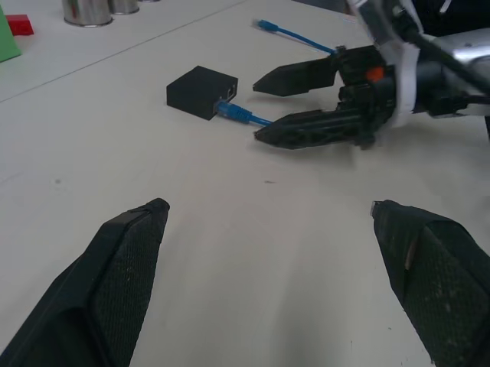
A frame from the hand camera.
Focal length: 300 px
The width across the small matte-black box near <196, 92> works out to 50 mm.
